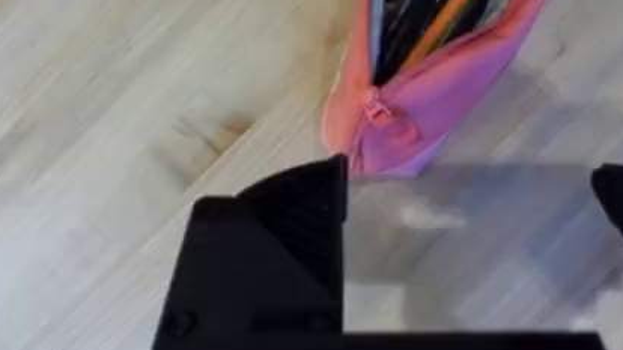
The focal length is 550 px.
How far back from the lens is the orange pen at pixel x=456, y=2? 0.352 m
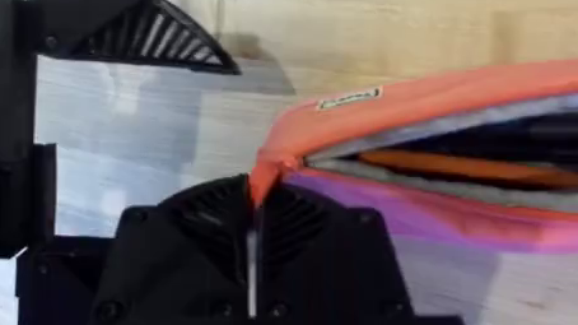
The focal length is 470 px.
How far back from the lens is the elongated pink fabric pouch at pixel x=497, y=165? 0.243 m
